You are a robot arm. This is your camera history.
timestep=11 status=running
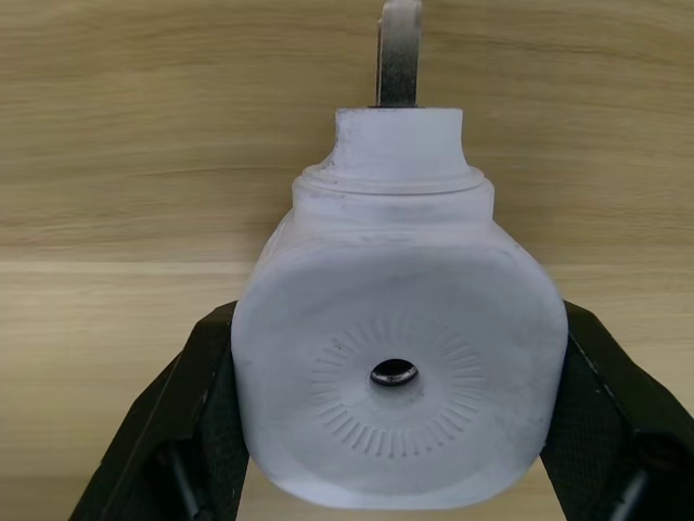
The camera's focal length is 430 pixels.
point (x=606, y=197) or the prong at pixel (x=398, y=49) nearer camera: prong at pixel (x=398, y=49)
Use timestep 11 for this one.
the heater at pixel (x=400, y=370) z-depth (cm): 8.0
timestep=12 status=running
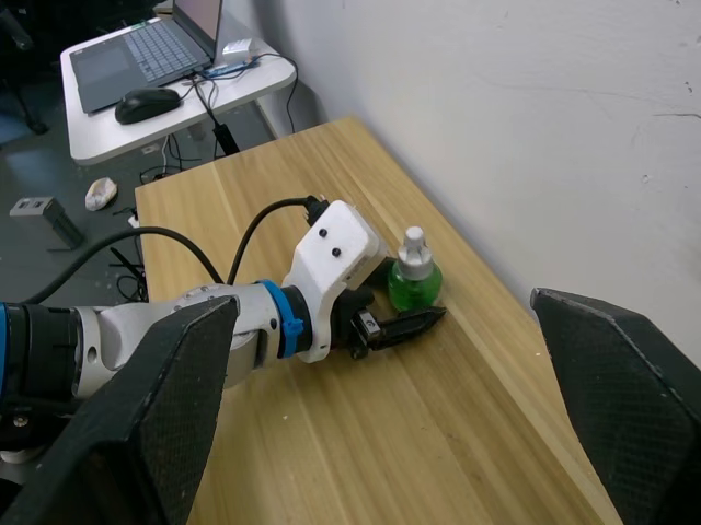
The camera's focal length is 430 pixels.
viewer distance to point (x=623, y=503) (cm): 6.9
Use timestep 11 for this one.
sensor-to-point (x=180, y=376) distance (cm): 6.5
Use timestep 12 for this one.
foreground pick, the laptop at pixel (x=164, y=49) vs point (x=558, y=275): point (x=558, y=275)
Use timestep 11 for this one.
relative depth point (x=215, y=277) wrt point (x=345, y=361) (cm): 3.5
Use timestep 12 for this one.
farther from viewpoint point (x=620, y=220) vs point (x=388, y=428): point (x=388, y=428)
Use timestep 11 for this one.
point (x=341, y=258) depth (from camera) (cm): 6.5
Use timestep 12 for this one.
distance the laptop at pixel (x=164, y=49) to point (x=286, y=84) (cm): 34.0
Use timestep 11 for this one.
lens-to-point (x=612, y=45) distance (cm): 9.2
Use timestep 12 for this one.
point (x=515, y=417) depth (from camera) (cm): 29.4
